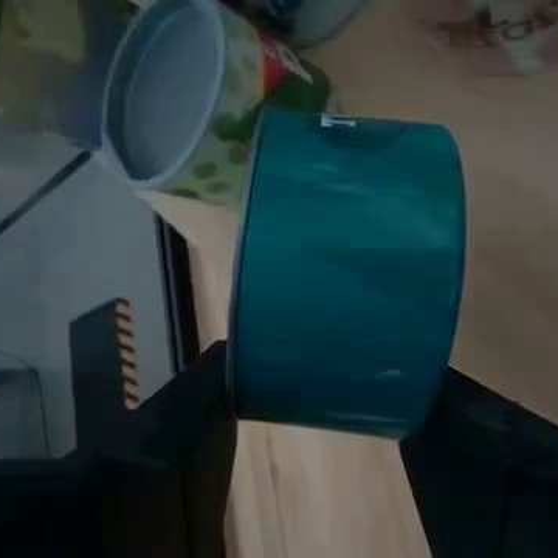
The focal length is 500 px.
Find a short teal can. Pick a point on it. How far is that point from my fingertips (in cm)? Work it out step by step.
Where the fingertips would meet: pixel (325, 372), depth ≈ 11.0 cm
Short teal can: pixel (346, 279), depth ≈ 7.6 cm
Ahead = object depth - fingertip depth = 7.6 - 11.0 = -3.4 cm
Right of the fingertips ≈ 0.0 cm
Down from the fingertips ≈ -2.0 cm
Straight-line distance = √(ahead² + right² + down²) = √((-3.4)² + 0.0² + (-2.0)²) = 3.9 cm
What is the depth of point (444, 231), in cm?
7.6
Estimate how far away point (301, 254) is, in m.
0.077
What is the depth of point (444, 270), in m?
0.075
